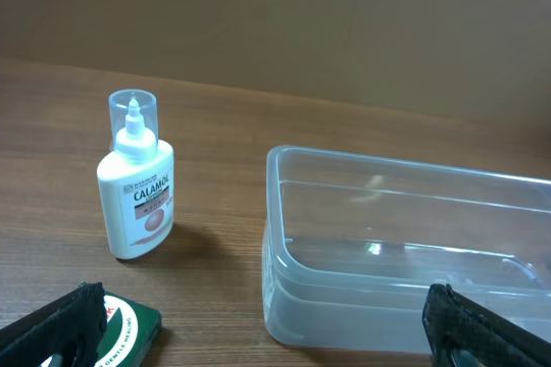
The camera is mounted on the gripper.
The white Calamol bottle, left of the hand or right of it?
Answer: Left.
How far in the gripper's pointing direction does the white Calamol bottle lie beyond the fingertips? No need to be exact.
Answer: 0.14 meters.
